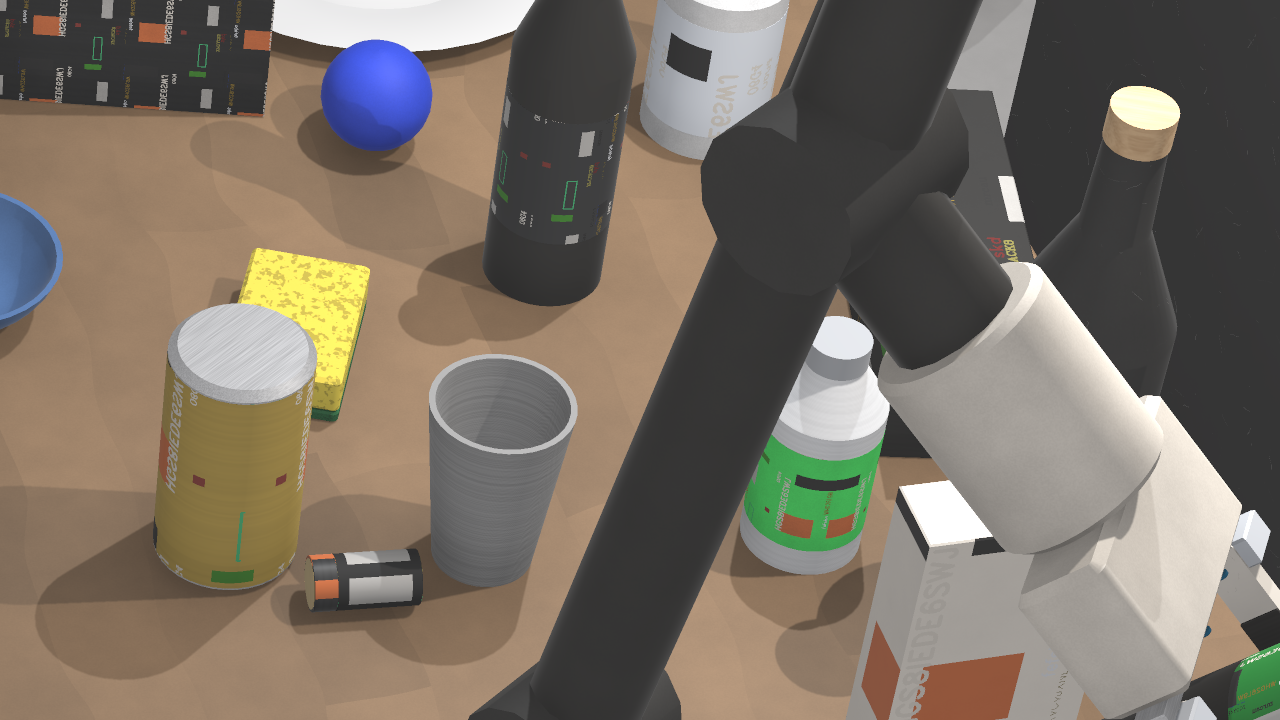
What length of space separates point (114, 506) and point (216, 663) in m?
0.110

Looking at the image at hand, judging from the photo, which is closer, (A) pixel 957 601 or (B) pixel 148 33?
(A) pixel 957 601

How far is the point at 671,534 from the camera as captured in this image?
1694 millimetres

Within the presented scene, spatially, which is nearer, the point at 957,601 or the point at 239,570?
the point at 957,601

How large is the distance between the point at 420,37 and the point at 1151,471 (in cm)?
88.0

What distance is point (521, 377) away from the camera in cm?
201.2

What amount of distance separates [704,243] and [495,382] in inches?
9.91

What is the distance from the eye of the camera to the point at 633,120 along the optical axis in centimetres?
230.4

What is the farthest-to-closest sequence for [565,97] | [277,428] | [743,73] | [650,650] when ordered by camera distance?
[743,73]
[565,97]
[277,428]
[650,650]

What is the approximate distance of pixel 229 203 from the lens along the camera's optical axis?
221.0 centimetres

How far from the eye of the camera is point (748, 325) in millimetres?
1608

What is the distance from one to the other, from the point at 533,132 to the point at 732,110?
0.596 feet

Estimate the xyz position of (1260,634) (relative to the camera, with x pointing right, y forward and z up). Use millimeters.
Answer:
(225, 1600, -100)

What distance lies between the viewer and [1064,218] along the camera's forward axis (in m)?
2.828

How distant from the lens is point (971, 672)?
188.8cm

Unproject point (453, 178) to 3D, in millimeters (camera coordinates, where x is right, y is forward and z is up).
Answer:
(-95, 2249, 93)

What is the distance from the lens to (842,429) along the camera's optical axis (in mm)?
2005
